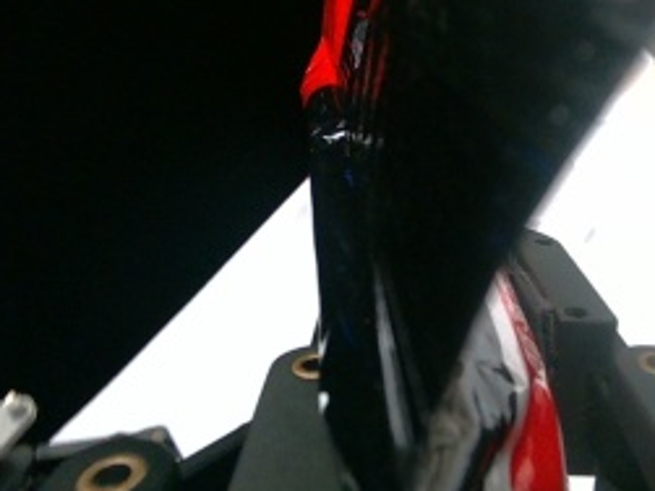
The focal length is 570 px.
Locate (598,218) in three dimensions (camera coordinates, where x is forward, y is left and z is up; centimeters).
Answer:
(32.5, -16.4, 1.7)

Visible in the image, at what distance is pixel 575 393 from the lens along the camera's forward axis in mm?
75

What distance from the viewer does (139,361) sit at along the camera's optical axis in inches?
20.87

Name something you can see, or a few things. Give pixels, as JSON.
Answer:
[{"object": "packet", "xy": [426, 270]}]

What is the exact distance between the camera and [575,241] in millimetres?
314

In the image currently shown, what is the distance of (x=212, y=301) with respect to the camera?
0.539 metres

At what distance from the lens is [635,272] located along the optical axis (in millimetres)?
291

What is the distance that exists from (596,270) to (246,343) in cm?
27.0

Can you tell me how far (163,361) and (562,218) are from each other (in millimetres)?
358

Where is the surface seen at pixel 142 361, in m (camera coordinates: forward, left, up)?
(0.528, 0.161, -0.103)

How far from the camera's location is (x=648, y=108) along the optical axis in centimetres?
35.1

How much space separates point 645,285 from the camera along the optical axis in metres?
0.281

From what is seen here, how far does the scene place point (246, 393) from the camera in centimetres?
41.4
